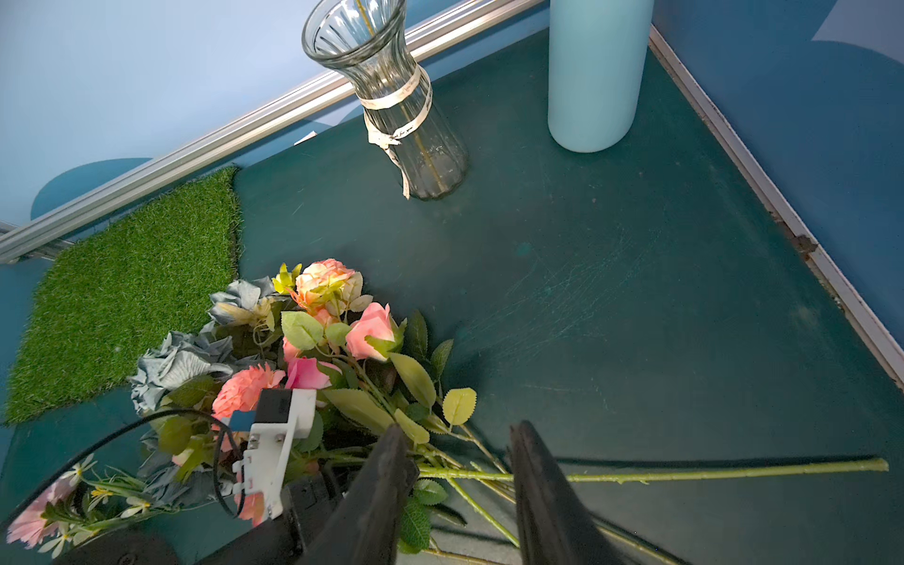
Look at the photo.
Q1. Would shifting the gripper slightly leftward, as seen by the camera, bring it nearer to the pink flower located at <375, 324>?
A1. Yes.

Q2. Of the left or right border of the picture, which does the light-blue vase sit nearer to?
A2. Right.

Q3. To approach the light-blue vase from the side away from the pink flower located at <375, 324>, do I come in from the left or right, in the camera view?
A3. Right.

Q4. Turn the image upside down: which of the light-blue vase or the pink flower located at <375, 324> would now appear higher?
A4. The pink flower.

